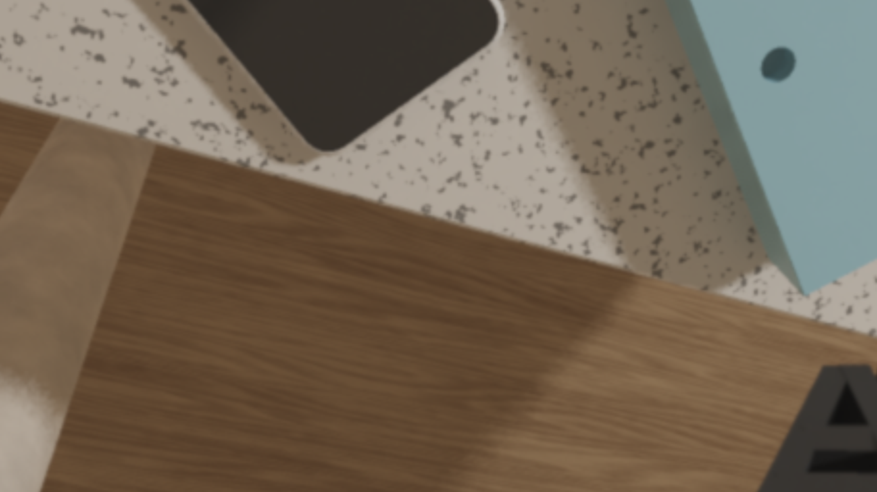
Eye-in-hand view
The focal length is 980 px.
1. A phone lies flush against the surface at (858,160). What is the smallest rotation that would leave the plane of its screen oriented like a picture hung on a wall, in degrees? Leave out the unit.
90
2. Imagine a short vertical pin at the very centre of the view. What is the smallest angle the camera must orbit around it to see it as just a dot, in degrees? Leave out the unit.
27
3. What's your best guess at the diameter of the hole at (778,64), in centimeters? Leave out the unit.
1.1
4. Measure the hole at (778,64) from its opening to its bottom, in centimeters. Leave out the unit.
0.7
